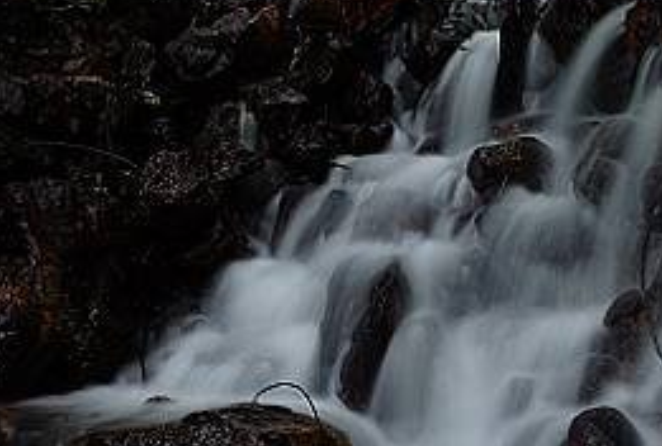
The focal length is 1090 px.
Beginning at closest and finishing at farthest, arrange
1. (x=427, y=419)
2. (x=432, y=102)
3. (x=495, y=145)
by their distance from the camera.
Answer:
(x=427, y=419) → (x=495, y=145) → (x=432, y=102)

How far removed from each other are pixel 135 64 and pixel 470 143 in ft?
7.83

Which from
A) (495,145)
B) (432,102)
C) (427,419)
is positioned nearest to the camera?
(427,419)

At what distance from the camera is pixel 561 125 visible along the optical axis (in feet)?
19.7

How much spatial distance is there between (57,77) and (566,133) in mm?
3238

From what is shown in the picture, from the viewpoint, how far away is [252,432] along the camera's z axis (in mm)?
4067

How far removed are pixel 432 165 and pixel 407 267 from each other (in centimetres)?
96

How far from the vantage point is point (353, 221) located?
239 inches

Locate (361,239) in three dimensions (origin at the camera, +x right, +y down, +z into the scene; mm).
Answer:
(168, 92, 5965)

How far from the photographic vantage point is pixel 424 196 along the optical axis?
592 centimetres

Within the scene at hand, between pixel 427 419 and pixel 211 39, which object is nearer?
pixel 427 419

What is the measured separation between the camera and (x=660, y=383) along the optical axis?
13.7ft

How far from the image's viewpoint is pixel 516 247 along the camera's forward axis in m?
5.30

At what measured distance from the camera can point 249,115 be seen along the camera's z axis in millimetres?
6555

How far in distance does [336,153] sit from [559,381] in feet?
7.95

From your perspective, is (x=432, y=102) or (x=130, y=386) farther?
(x=432, y=102)

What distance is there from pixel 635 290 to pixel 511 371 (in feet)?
2.12

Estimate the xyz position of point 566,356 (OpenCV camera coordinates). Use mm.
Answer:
(1024, 578, 4676)

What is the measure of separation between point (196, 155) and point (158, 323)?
1071 mm

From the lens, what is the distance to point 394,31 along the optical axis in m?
7.43

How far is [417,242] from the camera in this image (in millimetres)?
5696

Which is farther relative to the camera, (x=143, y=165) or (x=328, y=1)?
(x=328, y=1)

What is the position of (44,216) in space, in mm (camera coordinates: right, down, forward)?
(-1526, -32, 5805)
